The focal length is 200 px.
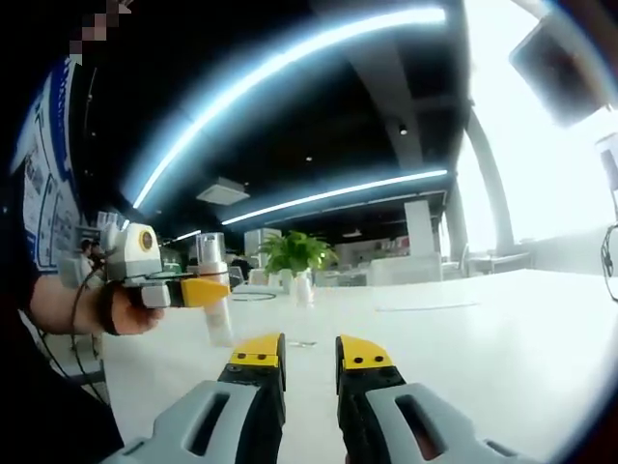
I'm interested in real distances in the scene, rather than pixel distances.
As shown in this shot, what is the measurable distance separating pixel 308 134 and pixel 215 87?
1.452 meters

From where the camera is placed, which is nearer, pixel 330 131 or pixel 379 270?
pixel 379 270

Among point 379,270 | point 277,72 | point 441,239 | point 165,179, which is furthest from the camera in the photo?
point 441,239

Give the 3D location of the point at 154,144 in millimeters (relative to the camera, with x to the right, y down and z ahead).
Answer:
(-2460, -1419, 2090)

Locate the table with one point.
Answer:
(484, 338)

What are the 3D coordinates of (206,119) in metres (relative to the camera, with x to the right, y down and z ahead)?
(-1.278, -1.357, 1.777)

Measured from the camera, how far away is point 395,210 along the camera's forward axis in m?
5.074

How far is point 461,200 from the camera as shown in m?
3.109

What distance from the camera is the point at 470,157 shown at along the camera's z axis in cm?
216.2

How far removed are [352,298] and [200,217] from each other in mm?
5084

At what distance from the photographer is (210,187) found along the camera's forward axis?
348.1cm

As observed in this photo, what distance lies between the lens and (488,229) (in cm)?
200.1

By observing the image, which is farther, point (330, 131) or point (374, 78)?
point (330, 131)

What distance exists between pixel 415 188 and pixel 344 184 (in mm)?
1659

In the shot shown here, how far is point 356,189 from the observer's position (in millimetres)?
4183

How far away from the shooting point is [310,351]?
272 millimetres

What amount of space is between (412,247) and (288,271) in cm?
418.5

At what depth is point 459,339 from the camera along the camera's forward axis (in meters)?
0.222
